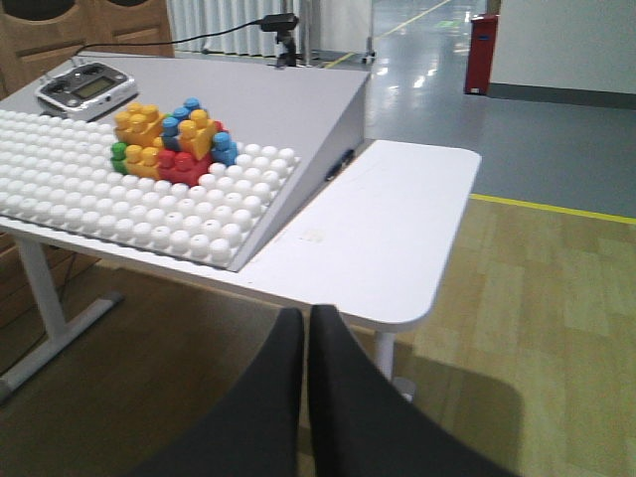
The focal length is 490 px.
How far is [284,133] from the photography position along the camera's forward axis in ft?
2.836

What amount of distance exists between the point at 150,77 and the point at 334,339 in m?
1.124

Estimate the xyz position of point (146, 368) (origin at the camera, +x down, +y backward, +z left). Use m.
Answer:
(0.420, -1.385, 0.450)

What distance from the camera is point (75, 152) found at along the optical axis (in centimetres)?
86.8

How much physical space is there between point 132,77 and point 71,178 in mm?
405

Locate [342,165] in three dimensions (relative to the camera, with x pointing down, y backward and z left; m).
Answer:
(-0.101, -0.943, -0.067)

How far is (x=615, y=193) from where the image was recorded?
234.3cm

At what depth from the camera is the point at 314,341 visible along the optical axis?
0.100m

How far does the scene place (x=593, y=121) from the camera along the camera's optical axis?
3.256 m

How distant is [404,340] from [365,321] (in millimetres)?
978

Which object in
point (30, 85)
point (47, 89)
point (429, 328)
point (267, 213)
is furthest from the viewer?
point (429, 328)

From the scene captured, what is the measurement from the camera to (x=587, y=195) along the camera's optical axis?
7.634ft

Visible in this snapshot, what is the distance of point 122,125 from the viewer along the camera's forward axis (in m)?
0.786

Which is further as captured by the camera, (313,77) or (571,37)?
(571,37)

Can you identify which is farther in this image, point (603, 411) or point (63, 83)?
point (603, 411)

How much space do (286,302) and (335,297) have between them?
0.059m

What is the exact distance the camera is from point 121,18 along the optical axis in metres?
1.775

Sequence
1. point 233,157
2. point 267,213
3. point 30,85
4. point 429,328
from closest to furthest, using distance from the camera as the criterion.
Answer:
point 267,213 < point 233,157 < point 30,85 < point 429,328

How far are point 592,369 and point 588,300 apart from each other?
0.338 m

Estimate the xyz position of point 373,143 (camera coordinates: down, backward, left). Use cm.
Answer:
(-15.5, -102.6, -13.7)

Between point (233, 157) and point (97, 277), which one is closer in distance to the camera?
point (233, 157)

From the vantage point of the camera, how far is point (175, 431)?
3.933ft

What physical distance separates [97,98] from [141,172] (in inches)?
12.01
